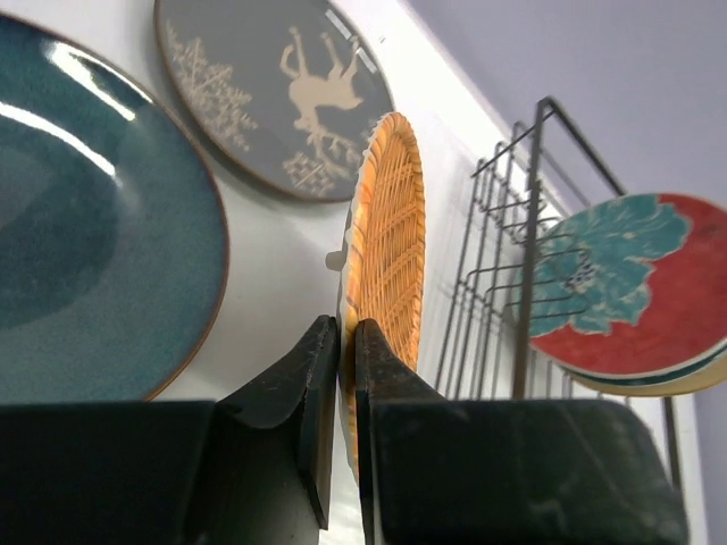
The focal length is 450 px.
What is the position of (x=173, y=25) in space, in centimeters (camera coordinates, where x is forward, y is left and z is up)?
(29.1, 12.8, 16.8)

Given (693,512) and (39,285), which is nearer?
(39,285)

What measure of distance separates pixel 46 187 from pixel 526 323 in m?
0.285

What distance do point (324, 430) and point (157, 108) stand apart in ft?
0.772

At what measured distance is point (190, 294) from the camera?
0.806 ft

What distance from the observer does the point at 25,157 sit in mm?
219

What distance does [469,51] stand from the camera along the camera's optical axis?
0.578 metres

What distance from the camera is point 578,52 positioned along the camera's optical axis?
21.06 inches

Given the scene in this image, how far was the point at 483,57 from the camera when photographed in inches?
22.78

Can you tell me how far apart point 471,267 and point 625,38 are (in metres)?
0.328

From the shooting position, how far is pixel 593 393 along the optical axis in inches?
22.17

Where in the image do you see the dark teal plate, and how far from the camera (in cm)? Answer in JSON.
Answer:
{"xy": [91, 227], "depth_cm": 23.1}

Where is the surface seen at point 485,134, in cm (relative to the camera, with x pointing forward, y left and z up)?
(57.2, -15.4, 18.7)

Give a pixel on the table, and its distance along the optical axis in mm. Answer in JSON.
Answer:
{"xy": [278, 273], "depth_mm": 310}

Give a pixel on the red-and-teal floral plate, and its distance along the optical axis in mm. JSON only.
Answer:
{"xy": [632, 284], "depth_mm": 421}

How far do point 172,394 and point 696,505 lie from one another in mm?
846

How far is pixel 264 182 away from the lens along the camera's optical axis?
32.2cm

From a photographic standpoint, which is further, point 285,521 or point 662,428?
point 662,428

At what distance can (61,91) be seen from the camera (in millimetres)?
231

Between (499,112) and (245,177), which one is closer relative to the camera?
(245,177)
